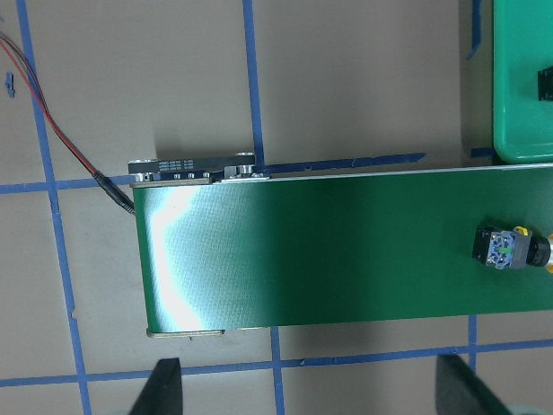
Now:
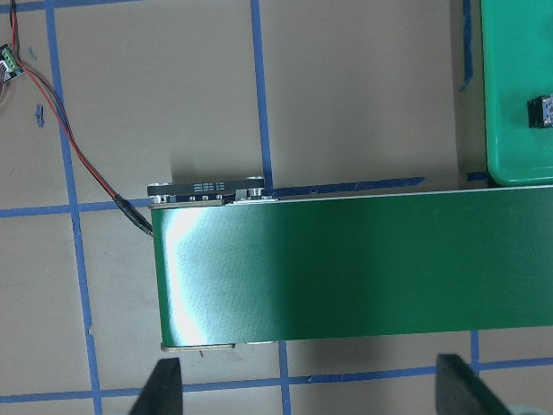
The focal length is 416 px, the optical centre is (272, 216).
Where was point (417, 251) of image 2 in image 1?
[417, 233]
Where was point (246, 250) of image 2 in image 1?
[235, 232]
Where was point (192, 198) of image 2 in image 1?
[177, 176]
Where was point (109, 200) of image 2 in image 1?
[89, 177]
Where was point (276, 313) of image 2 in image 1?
[268, 297]
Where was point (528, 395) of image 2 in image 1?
[524, 378]
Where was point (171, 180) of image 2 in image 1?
[155, 156]
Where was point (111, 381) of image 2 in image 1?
[97, 365]
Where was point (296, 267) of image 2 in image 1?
[289, 250]
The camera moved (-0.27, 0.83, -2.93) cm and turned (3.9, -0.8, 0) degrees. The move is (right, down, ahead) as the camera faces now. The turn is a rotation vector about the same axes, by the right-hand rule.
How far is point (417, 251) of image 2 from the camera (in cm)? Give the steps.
Same point in image 1: (417, 233)
Lens distortion: small
Without the rotation = (417, 233) rotated by (-3.9, 0.8, 0) degrees = (424, 262)
Shift in y = 262 - 251 = 11 px
Pixels from centre = 262 - 216 = 46 px
Depth = (focal length · move down - pixels from centre · move ahead) / shift = (416 · 0.83 - 46 · (-2.93)) / 11 = (345.28 - (-134.78)) / 11 = 480.06 / 11 = 43.6 cm
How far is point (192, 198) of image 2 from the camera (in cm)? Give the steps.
Same point in image 1: (177, 176)
Lens distortion: small
Without the rotation = (177, 176) rotated by (-3.9, 0.8, 0) degrees = (183, 205)
Shift in x = 183 - 192 = -9 px, too small to triangulate
Estimated depth ≈ 44.4 cm
